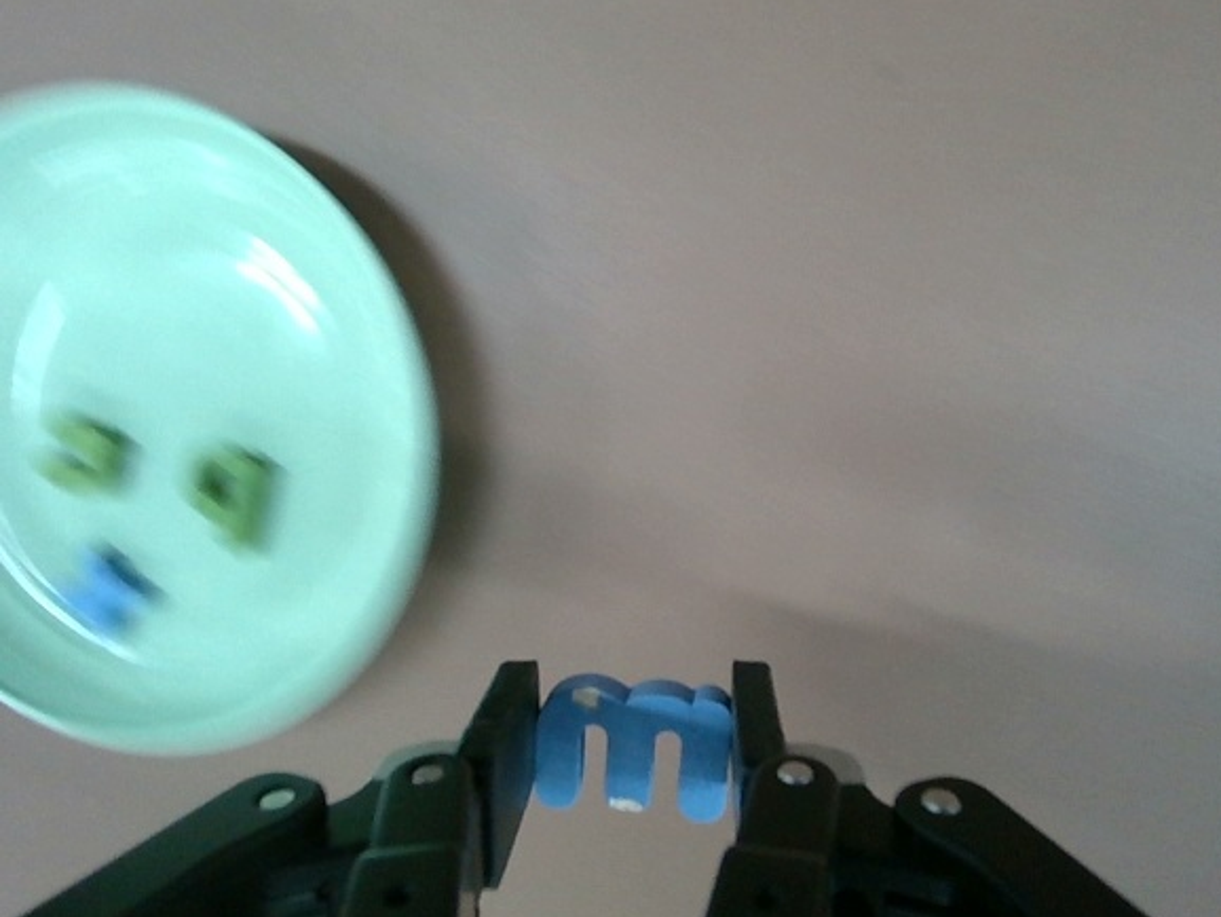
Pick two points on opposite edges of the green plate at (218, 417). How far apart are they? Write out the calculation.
Real size: about 19.0 cm
Opposite edges: (218, 115), (218, 749)
Apparent size = 749 - 115 = 634 px
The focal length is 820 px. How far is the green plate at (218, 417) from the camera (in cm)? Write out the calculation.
Depth = focal length * real size / apparent size = 820 * 19.0 / 634 = 24.6 cm
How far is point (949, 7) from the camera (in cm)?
22.8
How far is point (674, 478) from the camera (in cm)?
25.0
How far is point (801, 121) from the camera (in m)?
0.236
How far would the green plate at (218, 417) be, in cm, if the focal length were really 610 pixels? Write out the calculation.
Depth = focal length * real size / apparent size = 610 * 19.0 / 634 = 18.3 cm
